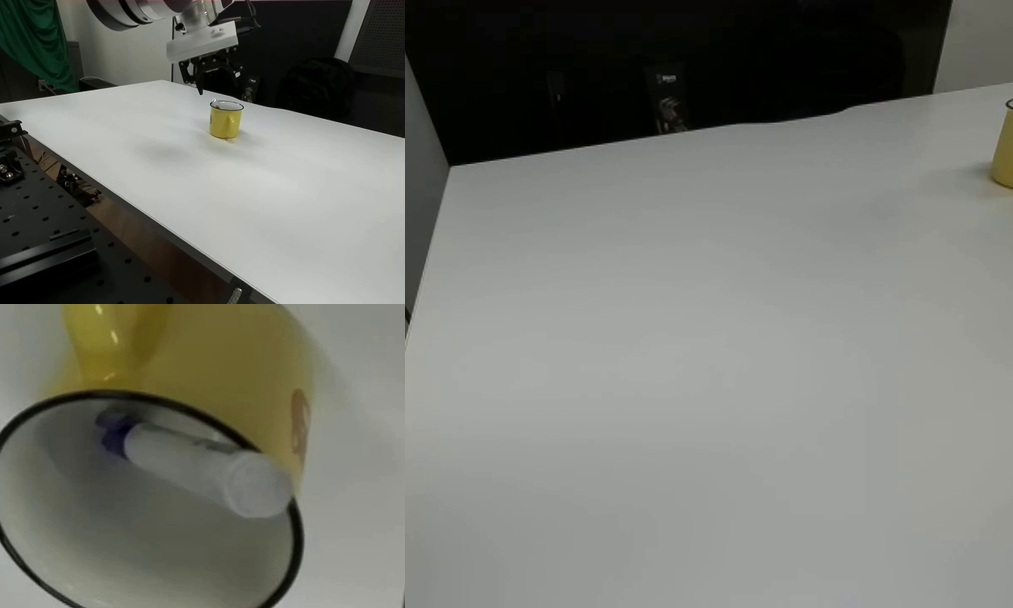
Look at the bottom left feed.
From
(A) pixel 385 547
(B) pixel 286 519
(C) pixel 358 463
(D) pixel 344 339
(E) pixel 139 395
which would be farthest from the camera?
(A) pixel 385 547

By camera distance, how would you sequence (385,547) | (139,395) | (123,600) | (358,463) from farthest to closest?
(385,547) → (358,463) → (123,600) → (139,395)

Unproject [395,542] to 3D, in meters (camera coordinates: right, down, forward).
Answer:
(0.076, 0.035, 0.323)

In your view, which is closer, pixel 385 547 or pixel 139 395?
pixel 139 395

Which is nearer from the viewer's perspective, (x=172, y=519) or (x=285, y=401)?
(x=285, y=401)

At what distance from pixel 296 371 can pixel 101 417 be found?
0.077 metres

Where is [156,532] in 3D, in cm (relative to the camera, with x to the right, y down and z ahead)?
(-1.6, 2.7, 26.8)

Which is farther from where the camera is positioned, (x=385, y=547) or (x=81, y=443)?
(x=385, y=547)

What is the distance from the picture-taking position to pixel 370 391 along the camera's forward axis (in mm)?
281

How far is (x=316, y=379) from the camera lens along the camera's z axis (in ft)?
0.926

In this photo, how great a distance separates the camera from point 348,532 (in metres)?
0.323

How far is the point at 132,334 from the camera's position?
208 millimetres

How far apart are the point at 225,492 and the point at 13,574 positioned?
0.240m

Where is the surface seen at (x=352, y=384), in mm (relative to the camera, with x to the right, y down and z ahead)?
(51, -25, 281)

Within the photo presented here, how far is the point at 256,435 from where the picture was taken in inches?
7.93

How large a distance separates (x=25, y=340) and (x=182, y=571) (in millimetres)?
112

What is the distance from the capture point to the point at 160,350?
0.698 feet

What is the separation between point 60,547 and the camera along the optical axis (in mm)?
253

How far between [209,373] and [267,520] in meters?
0.054

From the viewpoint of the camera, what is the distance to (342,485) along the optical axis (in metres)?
0.310

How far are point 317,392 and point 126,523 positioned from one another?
8.3 cm

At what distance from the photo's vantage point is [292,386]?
24.0 cm

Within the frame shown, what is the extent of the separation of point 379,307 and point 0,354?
142 millimetres
